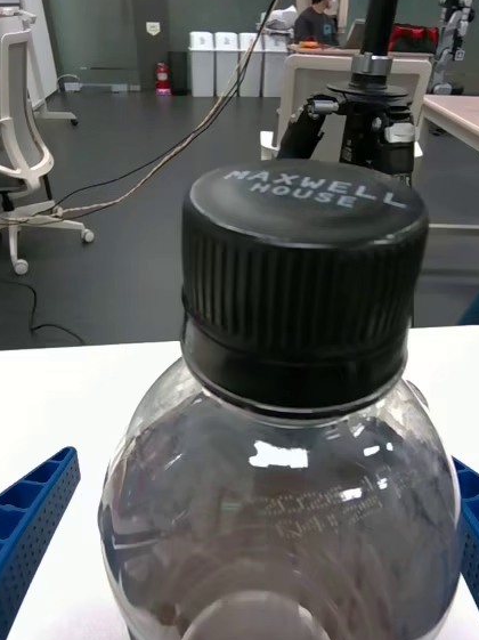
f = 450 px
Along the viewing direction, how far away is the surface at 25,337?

About 1.7 m

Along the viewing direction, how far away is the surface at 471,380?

About 0.3 m

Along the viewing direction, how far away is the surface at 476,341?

About 0.3 m

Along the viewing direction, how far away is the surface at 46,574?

About 0.2 m

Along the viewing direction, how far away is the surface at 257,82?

About 5.6 m

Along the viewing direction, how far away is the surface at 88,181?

About 3.1 m

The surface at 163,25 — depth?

About 5.3 m

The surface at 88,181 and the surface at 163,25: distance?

About 3.4 m

